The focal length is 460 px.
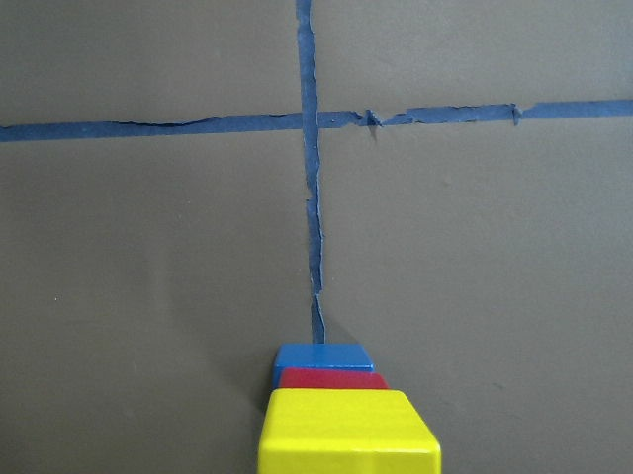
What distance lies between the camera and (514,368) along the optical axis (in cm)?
27.8

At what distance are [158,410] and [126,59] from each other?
0.693 ft

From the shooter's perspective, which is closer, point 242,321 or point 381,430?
point 381,430

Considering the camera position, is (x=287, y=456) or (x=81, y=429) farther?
(x=81, y=429)

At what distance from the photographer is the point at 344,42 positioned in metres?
0.280

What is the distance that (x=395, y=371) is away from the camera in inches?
10.88

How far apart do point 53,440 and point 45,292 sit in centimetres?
8.8

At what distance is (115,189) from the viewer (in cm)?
27.5

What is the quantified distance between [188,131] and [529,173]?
20.9 cm

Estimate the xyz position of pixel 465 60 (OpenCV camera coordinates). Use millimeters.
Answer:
(91, -110, 282)

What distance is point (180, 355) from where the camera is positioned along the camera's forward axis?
274 mm

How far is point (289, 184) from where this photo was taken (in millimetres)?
277

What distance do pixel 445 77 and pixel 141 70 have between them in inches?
7.24

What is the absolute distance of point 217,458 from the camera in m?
0.273

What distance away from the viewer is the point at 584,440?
278 millimetres

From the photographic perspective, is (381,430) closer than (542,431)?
Yes

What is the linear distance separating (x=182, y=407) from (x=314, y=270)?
0.113 m

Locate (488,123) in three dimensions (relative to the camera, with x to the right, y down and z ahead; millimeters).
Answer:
(104, -71, 281)

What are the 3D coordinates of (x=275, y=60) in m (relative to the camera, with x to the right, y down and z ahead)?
(-0.025, -0.109, 0.279)

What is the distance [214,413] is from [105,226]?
0.129 meters

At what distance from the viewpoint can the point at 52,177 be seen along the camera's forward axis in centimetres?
27.4
